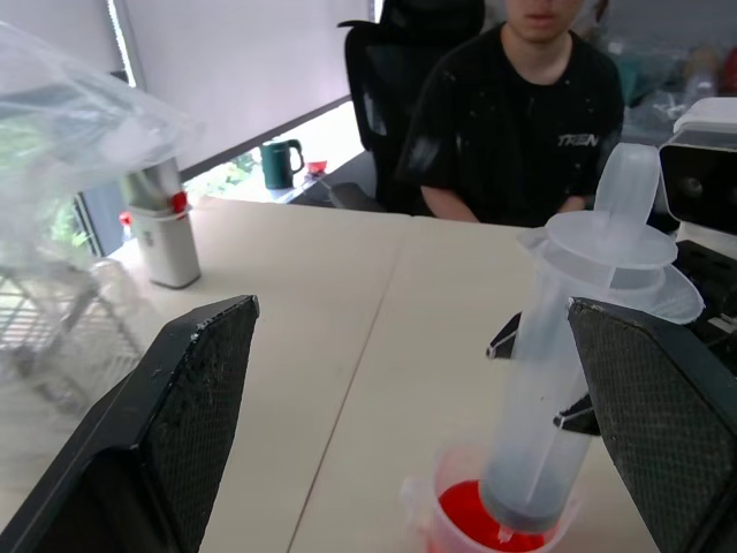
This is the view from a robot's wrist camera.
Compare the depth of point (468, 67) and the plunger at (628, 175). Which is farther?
point (468, 67)
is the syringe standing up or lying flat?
it's roughly upright, leaning a little, with its tip down in the cup.
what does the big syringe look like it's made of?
clear plastic
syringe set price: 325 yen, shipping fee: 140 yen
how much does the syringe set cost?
the syringe set costs 325 yen.
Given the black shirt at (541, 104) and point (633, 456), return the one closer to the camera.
point (633, 456)
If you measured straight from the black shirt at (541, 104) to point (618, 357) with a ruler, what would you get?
0.911 m
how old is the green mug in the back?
i can't tell how old the mug is from a photo.
